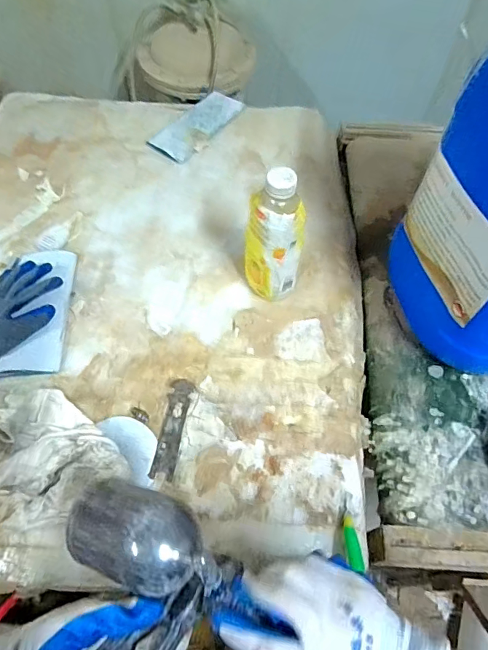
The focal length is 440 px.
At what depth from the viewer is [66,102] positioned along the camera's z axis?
3.344 feet

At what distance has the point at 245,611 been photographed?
0.339m

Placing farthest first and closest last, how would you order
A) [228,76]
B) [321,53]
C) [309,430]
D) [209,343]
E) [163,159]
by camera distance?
[321,53] > [228,76] > [163,159] > [209,343] > [309,430]

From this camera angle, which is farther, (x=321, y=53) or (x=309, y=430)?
(x=321, y=53)

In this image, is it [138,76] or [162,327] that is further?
[138,76]

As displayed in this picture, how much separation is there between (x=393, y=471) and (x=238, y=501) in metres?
0.221

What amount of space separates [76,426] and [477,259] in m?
0.545

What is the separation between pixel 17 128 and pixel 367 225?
77.1 centimetres

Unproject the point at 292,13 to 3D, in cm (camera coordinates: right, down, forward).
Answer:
(14.2, -90.3, 128.2)

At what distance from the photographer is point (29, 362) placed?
65.4 centimetres

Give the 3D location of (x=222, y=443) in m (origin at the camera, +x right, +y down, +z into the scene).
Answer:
(-0.029, 0.164, 0.611)

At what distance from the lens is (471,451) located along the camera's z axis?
0.622m

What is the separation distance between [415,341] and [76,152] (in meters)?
0.776

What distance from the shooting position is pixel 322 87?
1.402m

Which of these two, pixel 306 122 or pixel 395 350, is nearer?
pixel 395 350

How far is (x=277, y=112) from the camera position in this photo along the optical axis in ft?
3.213

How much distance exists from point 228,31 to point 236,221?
677 millimetres

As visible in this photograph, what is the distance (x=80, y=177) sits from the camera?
89.5 cm

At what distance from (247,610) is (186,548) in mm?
66

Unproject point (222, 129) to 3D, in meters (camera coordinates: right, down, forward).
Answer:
(-0.048, -0.430, 0.972)

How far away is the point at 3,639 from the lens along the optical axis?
345mm

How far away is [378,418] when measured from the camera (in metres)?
0.665

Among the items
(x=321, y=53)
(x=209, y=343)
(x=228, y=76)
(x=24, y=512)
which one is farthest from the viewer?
(x=321, y=53)
